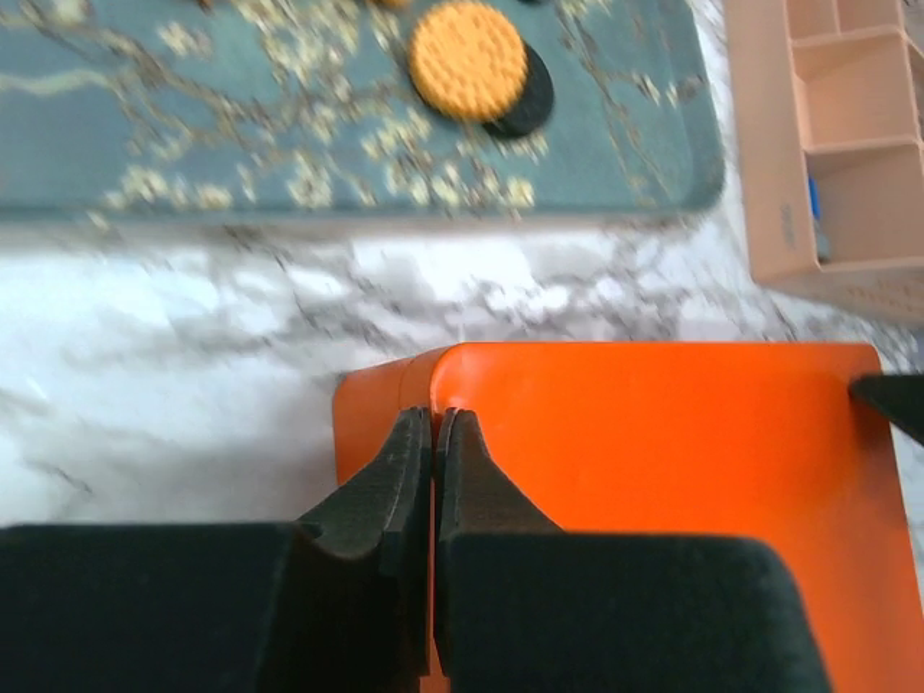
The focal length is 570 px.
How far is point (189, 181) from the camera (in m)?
0.17
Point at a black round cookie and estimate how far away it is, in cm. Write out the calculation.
Pixel: (530, 111)
Opposite edges: (508, 138), (544, 65)
Size in the image = √((544 - 508)² + (138 - 65)²) = 81 px
Actual size ≈ 3.7 cm
Depth = focal length · actual size / size in the image = 570 · 3.7 / 81 = 26.0 cm
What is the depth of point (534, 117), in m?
0.25
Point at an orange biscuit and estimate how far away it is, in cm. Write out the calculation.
Pixel: (467, 54)
Opposite edges: (409, 61), (526, 61)
Size in the image = 526 - 409 = 117 px
Actual size ≈ 4.7 cm
Depth = focal length · actual size / size in the image = 570 · 4.7 / 117 = 22.9 cm
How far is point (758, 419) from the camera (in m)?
0.23
